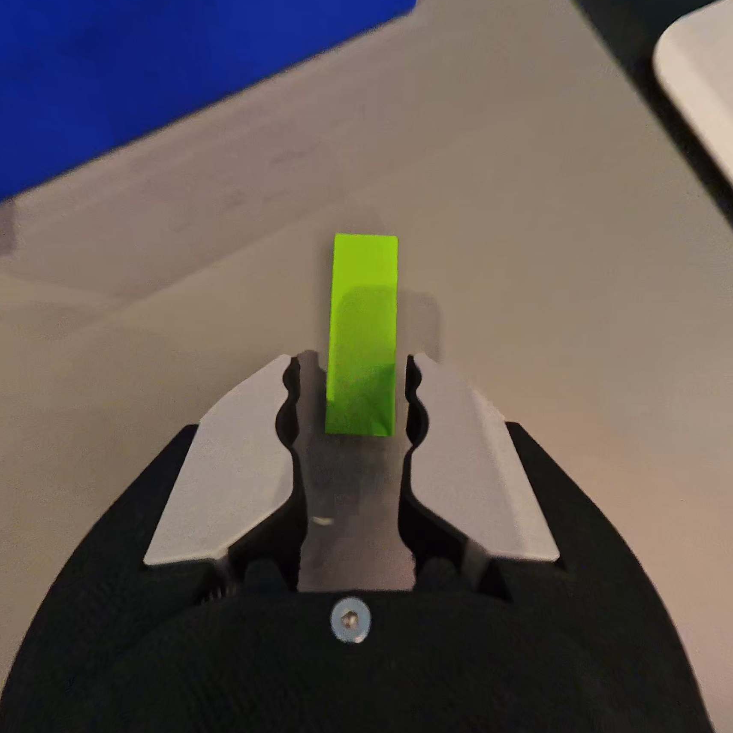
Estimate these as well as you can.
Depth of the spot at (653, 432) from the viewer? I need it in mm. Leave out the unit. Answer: 162
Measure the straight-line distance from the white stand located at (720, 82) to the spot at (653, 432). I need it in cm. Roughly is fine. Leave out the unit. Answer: 19
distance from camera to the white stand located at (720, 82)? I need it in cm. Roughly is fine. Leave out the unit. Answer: 19
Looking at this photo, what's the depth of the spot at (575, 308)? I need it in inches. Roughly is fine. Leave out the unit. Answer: 7
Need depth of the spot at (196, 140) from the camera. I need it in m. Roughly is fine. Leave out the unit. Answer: 0.18
